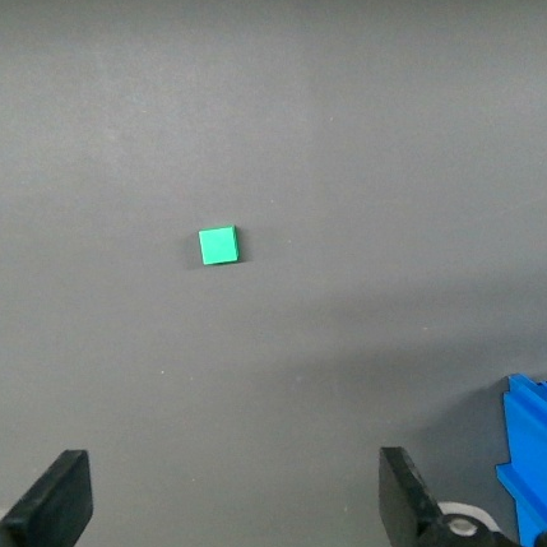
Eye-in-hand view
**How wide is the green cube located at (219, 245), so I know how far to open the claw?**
My estimate is 1.4 inches.

